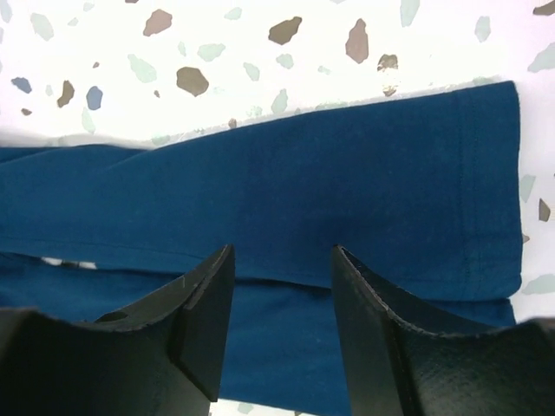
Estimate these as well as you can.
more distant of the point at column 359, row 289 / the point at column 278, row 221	the point at column 278, row 221
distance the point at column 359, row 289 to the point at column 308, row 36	5.7 in
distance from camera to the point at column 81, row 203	8.8 in
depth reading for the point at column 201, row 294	3.6 in
